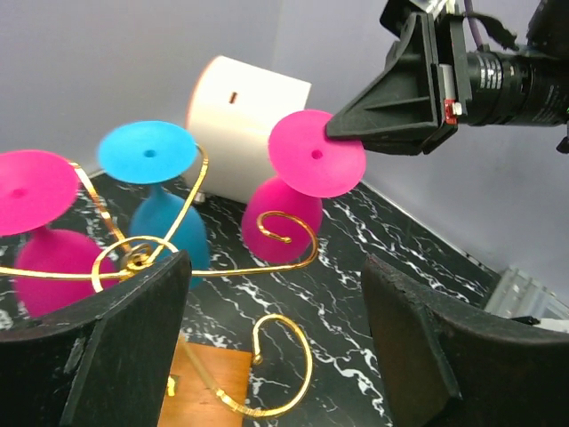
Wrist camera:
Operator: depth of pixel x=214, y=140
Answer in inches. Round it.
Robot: Around 21 in.
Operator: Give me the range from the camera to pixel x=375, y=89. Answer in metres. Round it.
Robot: I'd say 0.27 m.
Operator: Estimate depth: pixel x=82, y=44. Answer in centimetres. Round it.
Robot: Maybe 57 cm.
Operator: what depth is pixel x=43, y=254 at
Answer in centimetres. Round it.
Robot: Somewhere near 27 cm.
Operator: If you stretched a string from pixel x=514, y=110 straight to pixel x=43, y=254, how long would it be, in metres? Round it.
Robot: It comes to 0.39 m.
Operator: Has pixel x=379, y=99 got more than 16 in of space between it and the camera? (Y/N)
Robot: N.
